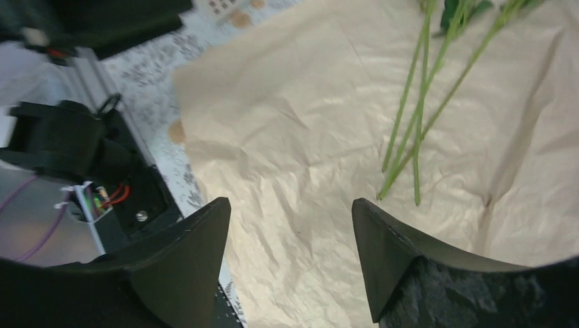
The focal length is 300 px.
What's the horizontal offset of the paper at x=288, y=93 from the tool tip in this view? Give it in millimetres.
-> 5 millimetres to the left
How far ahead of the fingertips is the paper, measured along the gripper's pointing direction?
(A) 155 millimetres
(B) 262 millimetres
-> (B)
